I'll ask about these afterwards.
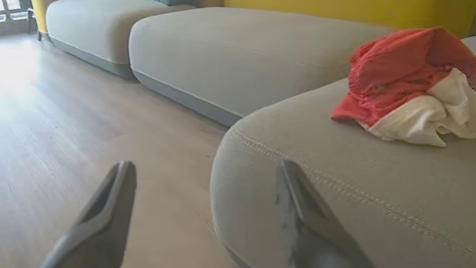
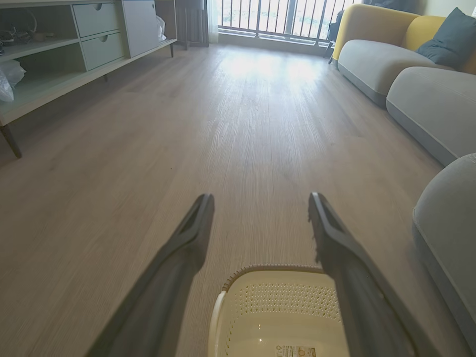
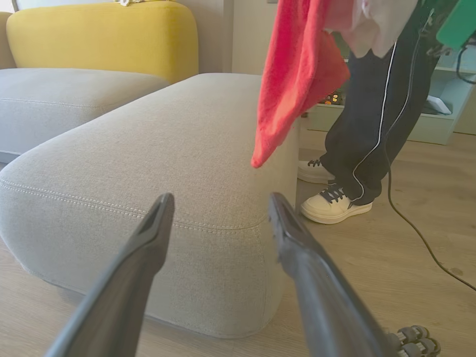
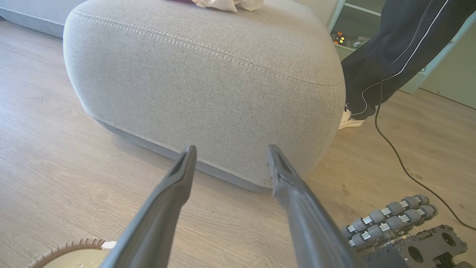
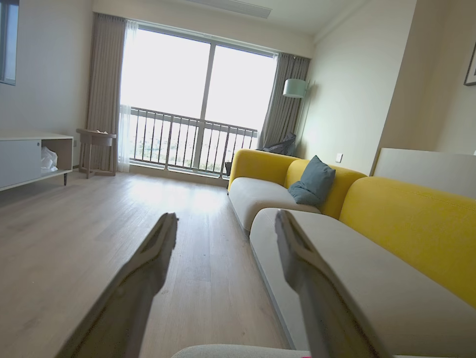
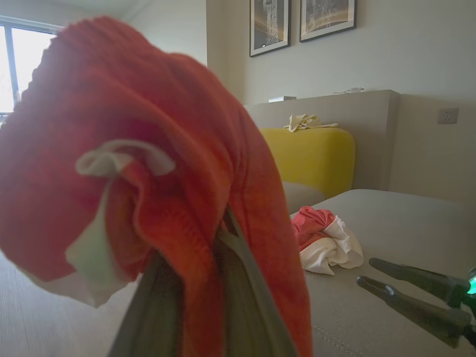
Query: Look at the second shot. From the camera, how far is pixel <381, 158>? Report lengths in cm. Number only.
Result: 111.0
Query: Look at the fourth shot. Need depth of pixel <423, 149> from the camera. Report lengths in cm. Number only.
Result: 83.1
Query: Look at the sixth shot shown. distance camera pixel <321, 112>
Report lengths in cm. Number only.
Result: 167.0
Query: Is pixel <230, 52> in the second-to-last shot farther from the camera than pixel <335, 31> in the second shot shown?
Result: yep
